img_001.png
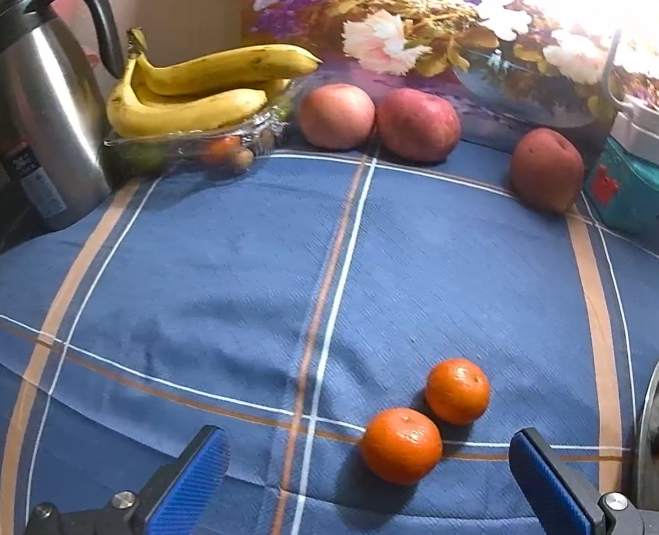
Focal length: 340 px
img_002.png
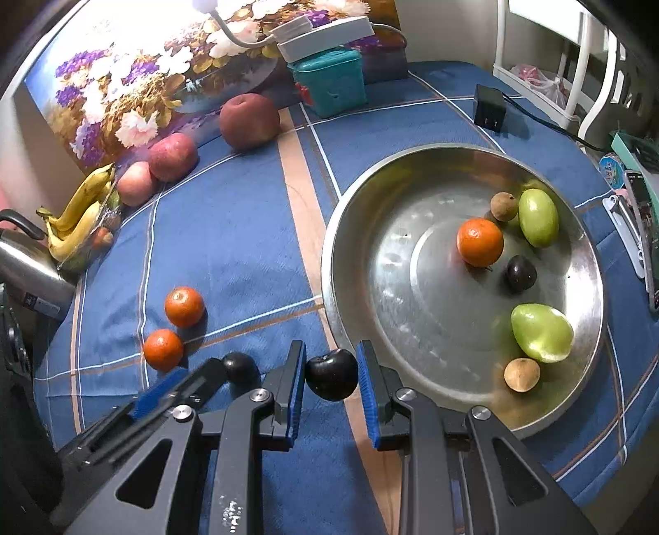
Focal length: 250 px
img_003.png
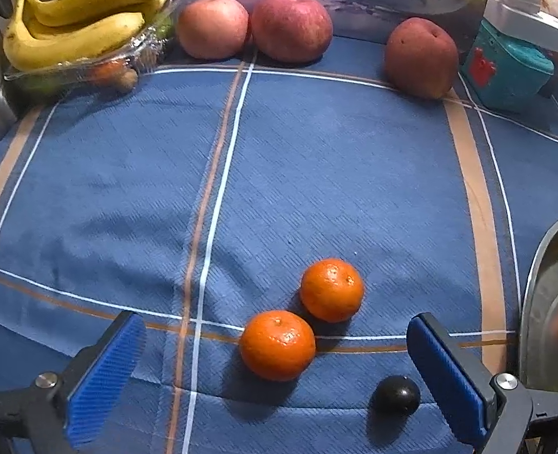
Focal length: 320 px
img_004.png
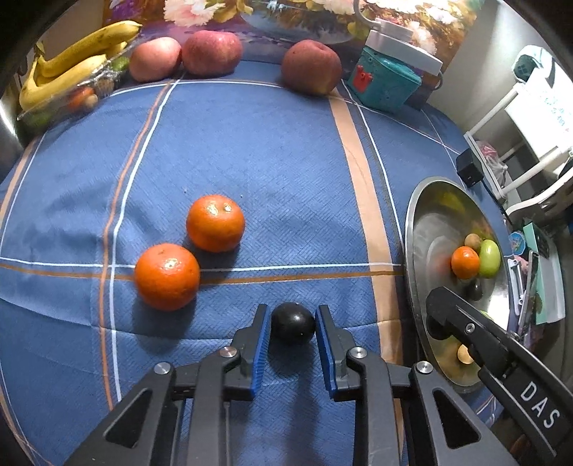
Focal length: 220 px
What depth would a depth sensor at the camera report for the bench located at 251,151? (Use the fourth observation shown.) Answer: 174 millimetres
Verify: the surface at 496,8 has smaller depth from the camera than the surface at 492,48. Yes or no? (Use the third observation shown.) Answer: yes
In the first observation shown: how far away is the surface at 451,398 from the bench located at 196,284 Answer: 183 millimetres
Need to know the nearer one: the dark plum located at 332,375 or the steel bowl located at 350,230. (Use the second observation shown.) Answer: the dark plum
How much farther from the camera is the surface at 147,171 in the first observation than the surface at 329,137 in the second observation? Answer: 48 millimetres
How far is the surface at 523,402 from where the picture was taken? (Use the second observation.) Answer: 121 millimetres
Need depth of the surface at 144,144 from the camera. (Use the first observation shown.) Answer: 276 millimetres
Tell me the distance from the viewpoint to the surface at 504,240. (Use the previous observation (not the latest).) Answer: 212 millimetres
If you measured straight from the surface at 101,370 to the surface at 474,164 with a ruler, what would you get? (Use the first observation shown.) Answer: 374 millimetres
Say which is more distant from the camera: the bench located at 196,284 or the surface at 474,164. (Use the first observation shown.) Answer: the surface at 474,164
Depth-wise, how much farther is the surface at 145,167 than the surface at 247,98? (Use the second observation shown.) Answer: 45 millimetres
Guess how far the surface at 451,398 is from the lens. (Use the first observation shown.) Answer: 153 millimetres
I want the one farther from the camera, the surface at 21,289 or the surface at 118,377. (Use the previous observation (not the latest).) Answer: the surface at 21,289
